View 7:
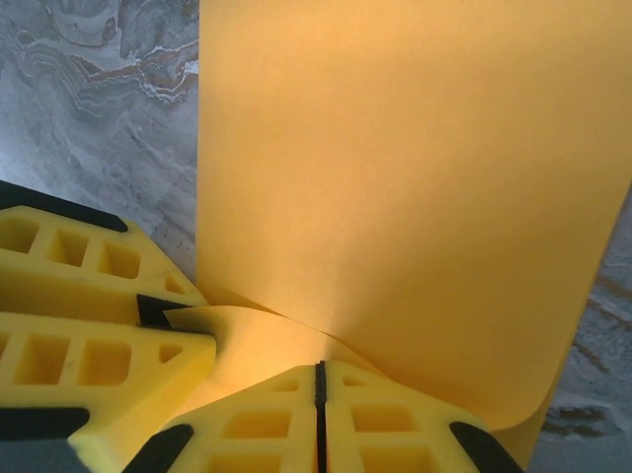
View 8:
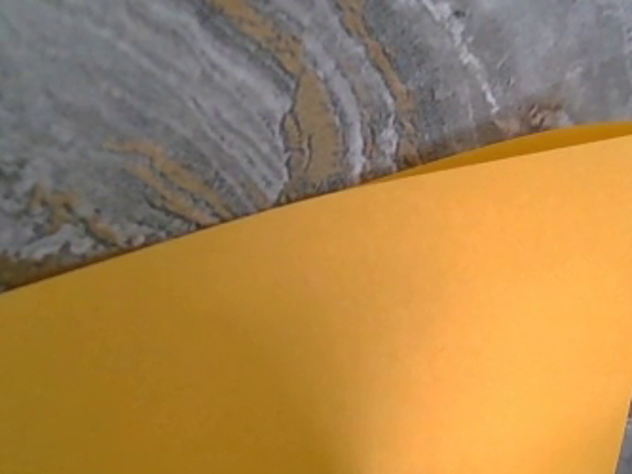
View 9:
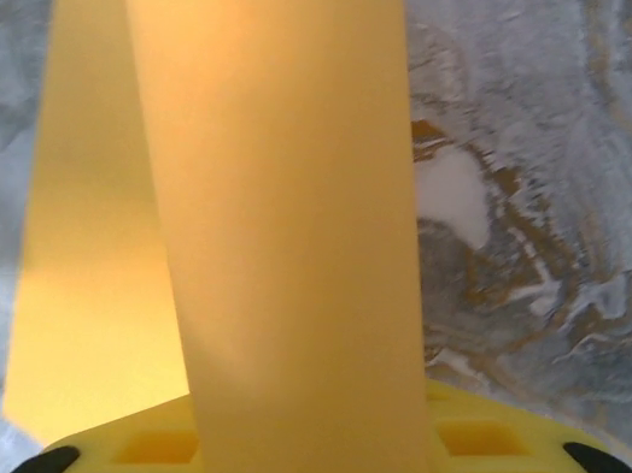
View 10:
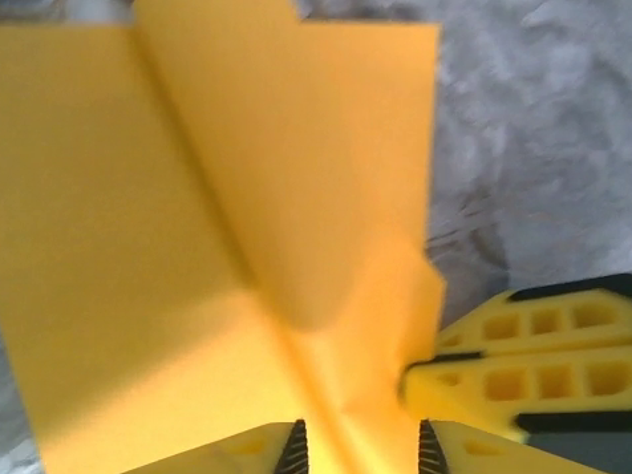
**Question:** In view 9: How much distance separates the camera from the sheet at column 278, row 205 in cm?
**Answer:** approx. 5 centimetres

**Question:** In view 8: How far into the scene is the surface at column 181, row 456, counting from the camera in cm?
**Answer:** approx. 7 centimetres

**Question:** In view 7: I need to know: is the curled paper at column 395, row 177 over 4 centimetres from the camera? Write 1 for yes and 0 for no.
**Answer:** 1

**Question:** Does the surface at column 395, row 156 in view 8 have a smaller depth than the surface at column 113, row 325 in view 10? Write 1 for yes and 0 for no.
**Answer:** 1

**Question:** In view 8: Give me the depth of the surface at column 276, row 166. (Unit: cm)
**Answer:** approx. 7 centimetres

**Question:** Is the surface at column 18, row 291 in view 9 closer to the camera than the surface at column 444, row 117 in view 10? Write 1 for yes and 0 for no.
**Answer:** 0

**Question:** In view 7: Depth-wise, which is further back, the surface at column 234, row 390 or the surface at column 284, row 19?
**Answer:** the surface at column 234, row 390

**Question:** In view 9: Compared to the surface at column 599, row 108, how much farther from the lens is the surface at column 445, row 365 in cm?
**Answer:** approx. 2 centimetres

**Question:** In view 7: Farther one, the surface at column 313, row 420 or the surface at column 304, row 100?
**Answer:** the surface at column 304, row 100

